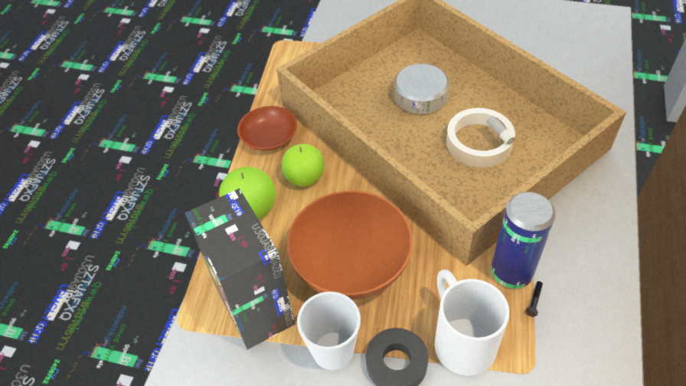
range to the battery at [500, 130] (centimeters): 89.5
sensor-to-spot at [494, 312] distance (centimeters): 70.5
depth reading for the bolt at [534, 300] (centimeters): 76.0
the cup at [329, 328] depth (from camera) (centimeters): 74.7
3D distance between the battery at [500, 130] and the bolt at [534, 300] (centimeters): 25.7
